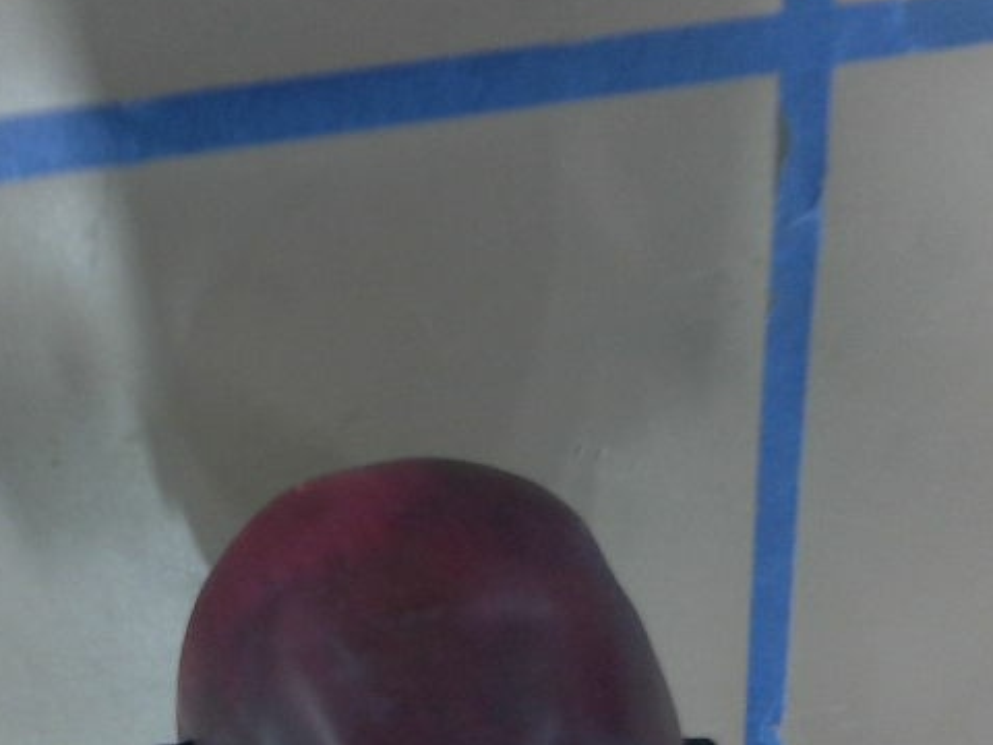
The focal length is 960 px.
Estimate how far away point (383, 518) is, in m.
0.141
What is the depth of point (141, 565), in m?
0.188
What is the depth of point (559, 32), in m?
0.162
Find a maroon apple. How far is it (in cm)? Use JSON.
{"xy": [429, 717], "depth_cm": 12.4}
